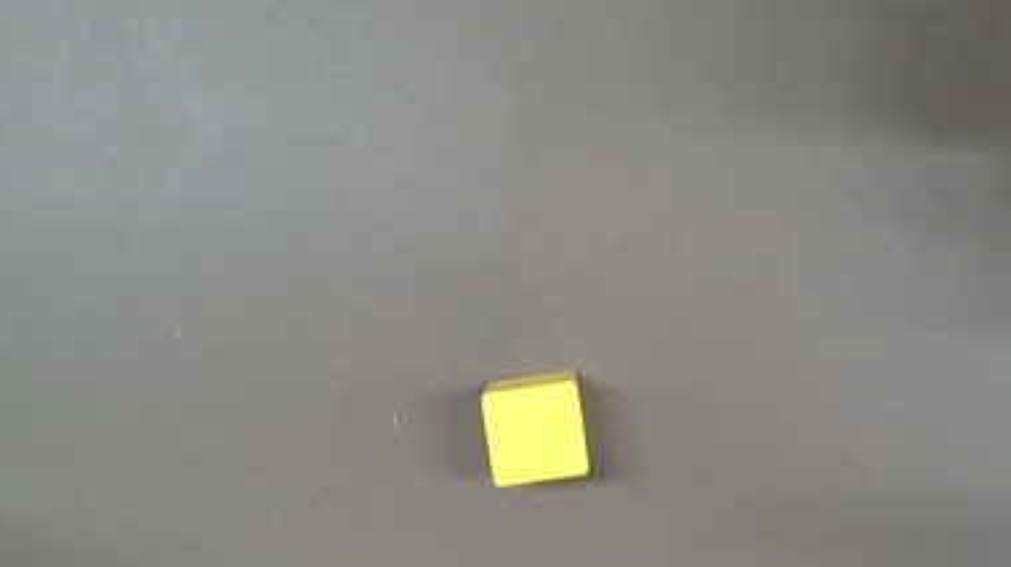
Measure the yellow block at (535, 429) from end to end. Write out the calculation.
Physical size: about 5.1 cm
Edge pixels: (528, 379), (542, 479)
Size in pixels = sqrt((542 - 528)^2 + (479 - 379)^2) = 101 px
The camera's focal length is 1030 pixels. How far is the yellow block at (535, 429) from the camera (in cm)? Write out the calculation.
Depth = focal length * physical size / size in pixels = 1030 * 5.1 / 101 = 52.0 cm
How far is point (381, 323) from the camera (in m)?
0.566
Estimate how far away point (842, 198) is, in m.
0.549
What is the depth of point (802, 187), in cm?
54.8
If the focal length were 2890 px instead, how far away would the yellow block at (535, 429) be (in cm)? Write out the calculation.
Depth = focal length * physical size / size in pixels = 2890 * 5.1 / 101 = 145.9 cm
